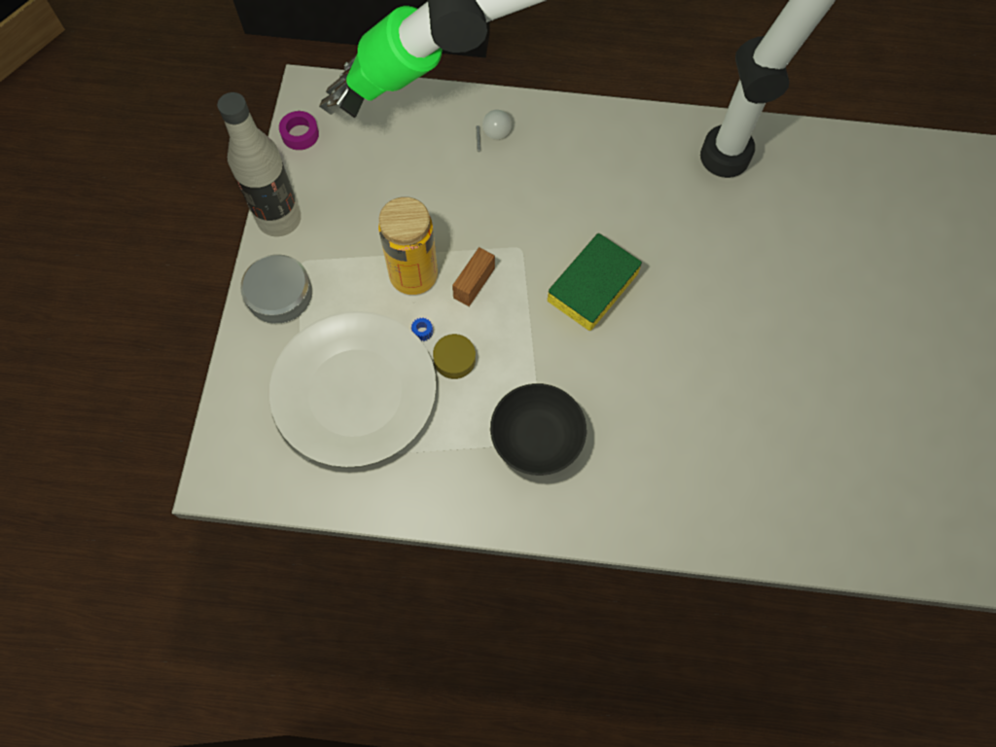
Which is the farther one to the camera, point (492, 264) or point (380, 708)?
point (380, 708)

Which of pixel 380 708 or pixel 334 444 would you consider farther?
pixel 380 708

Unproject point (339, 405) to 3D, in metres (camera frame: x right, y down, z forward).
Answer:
(-0.193, 0.039, 1.056)

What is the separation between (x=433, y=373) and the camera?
1050 millimetres

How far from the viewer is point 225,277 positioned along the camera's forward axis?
2.155 m

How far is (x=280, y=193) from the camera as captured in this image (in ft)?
3.511

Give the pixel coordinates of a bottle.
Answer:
[259,170]

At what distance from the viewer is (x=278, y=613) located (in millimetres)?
1860

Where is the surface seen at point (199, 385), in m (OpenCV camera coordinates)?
(-0.706, 0.029, 2.049)

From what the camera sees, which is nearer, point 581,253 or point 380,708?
point 581,253

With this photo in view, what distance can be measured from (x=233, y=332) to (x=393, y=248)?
249 millimetres

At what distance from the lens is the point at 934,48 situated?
2451mm

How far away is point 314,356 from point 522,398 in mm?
264

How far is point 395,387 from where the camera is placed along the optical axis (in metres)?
1.065

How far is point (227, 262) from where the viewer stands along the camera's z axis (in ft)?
7.124

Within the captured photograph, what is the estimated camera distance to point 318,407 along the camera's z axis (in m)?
1.055

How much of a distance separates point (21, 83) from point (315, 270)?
1761mm

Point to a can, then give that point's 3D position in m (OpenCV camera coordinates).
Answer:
(276, 289), at (-0.276, -0.105, 1.078)

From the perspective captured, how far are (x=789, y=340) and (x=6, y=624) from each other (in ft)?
5.585
